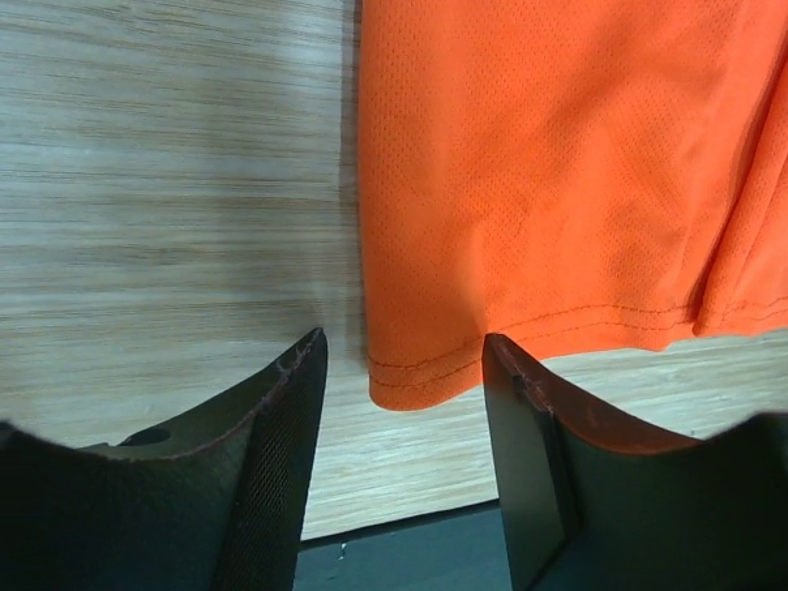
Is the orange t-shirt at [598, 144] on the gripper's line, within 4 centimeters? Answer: no
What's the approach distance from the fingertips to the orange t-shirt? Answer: 4.1 centimeters
